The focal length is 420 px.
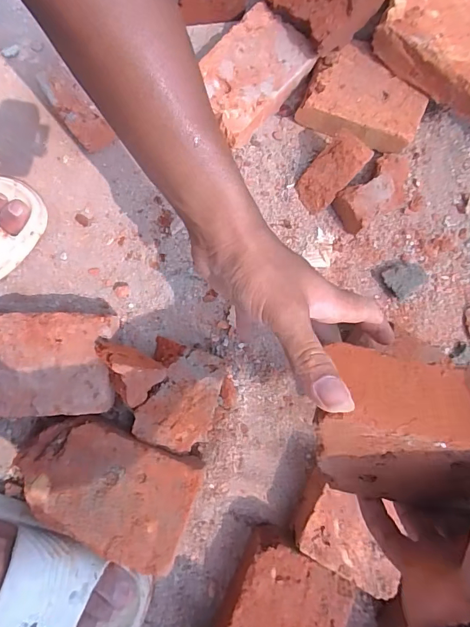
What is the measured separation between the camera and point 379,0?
0.44m

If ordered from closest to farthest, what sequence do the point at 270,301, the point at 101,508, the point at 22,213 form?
1. the point at 270,301
2. the point at 101,508
3. the point at 22,213

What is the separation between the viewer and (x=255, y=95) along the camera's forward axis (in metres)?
0.48

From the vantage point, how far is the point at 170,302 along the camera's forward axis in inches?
19.86

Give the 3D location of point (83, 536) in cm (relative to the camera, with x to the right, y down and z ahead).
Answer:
(-14.8, 21.1, 42.4)

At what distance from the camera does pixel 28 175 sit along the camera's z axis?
508 millimetres

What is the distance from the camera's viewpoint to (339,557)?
1.458 ft

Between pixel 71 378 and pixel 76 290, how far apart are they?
0.12 metres

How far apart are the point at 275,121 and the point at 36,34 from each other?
1.143 ft

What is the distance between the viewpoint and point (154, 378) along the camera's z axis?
436 mm

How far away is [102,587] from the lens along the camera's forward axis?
1.440 ft

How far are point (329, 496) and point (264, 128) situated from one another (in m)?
0.43

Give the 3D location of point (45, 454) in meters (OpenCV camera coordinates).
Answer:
(-0.196, 0.142, 0.439)

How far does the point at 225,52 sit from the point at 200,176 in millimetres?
344

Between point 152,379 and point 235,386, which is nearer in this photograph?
point 152,379

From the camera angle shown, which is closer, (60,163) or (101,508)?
(101,508)

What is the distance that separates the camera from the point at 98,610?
0.44 metres

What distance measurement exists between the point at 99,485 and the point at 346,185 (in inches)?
16.60

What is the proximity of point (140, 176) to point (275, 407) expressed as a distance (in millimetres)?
328

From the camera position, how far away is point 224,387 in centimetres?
48.8

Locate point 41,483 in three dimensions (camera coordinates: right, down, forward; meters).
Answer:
(-0.197, 0.169, 0.435)

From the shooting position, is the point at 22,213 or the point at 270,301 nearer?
the point at 270,301

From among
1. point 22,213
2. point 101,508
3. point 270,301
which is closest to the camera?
point 270,301
